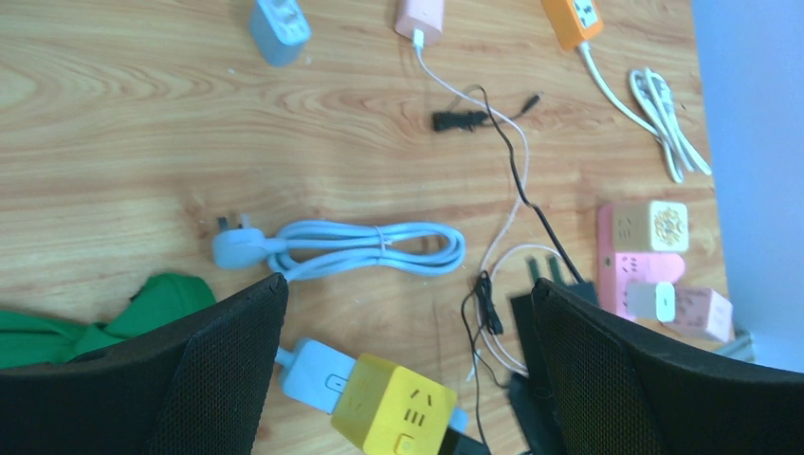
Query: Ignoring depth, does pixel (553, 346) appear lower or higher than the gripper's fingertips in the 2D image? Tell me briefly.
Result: In the 2D image, pixel (553, 346) appears lower than the gripper's fingertips.
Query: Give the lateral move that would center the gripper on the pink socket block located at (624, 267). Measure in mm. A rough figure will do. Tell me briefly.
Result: My estimate is 258 mm to the right.
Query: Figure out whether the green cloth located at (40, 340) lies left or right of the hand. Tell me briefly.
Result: Left.
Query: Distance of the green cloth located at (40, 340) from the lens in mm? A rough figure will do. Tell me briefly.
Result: Maybe 242 mm.
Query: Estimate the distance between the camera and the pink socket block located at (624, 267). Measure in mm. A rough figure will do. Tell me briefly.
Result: About 494 mm.
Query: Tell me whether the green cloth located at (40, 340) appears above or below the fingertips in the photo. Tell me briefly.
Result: In the photo, the green cloth located at (40, 340) is below the fingertips.
